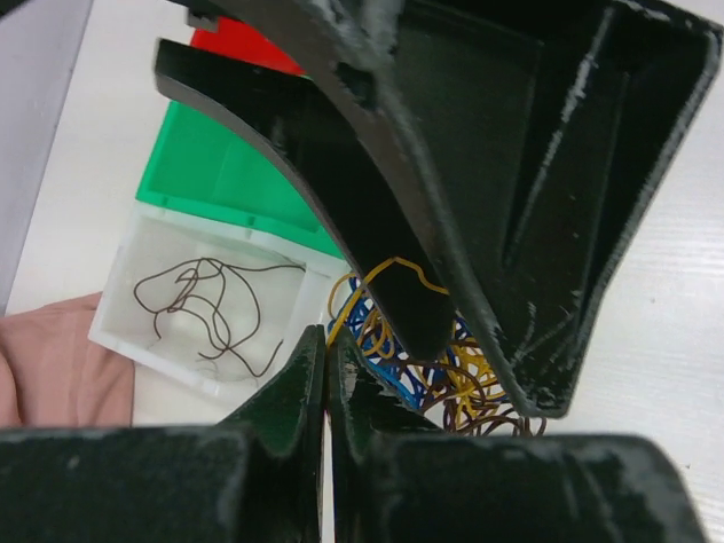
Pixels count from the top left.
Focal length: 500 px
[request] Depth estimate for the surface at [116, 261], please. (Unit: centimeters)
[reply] 39.8 cm
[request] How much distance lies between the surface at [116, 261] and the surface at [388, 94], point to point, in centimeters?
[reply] 38.1 cm
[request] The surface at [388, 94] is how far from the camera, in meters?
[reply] 0.079 m
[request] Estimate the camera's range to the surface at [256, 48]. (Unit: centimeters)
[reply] 43.3 cm
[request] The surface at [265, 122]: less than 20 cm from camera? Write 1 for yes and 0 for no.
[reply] 1
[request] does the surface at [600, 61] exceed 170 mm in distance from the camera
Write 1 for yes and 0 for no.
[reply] 0
